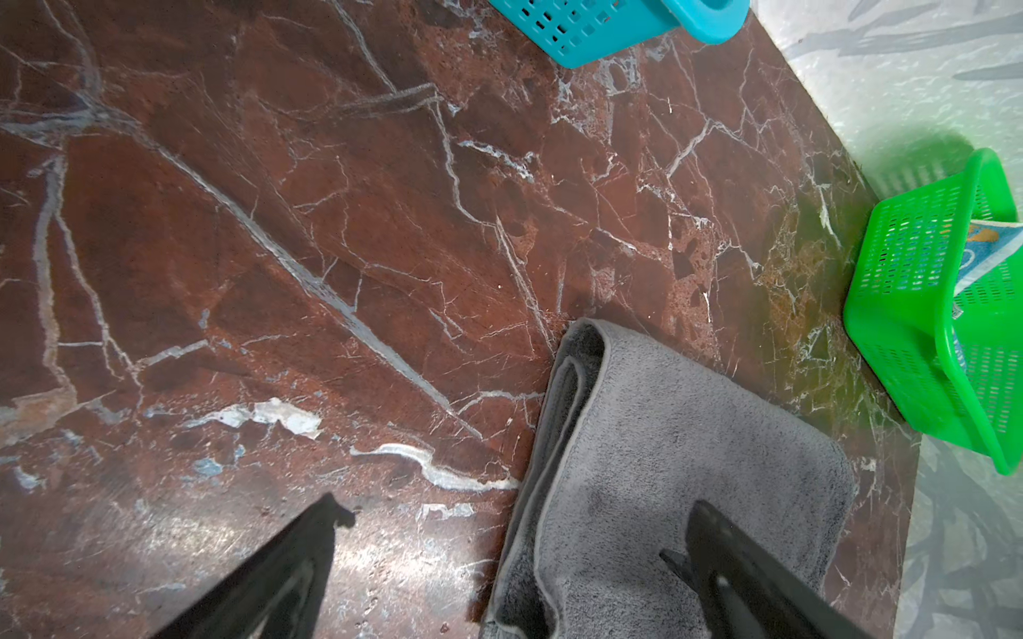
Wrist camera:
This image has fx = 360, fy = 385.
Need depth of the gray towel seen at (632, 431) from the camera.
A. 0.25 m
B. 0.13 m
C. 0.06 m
A. 0.25 m
